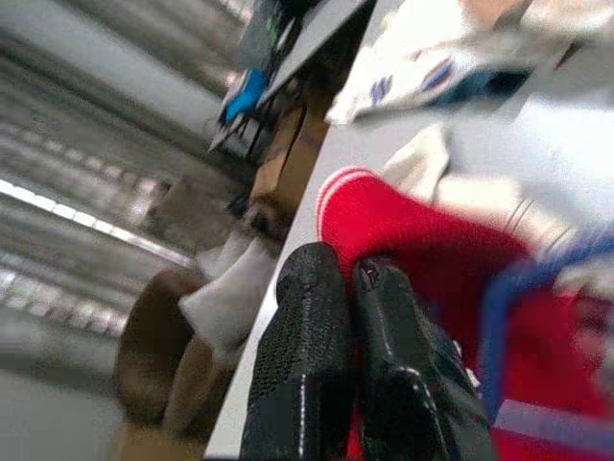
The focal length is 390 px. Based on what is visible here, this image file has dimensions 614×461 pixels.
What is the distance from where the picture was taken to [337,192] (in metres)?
0.110

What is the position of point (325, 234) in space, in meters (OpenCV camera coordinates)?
(0.004, 0.001, 0.101)

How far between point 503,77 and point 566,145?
0.384ft

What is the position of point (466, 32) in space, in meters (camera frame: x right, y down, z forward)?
(0.172, -0.216, 0.419)

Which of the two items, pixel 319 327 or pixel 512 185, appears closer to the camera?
pixel 319 327

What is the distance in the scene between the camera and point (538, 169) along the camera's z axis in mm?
339

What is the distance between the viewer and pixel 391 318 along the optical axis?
0.064m

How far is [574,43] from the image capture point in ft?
1.173

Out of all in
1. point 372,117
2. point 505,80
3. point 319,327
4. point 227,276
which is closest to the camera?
point 319,327

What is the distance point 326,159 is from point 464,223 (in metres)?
0.664

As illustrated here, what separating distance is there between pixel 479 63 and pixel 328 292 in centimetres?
43.0

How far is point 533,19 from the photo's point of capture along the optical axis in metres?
0.323

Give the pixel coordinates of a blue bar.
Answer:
(500, 289)

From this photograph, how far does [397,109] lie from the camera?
1.917 ft

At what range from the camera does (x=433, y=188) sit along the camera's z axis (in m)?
0.398

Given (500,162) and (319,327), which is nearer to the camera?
(319,327)

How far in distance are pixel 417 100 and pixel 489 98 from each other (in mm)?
113

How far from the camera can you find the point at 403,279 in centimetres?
7.3
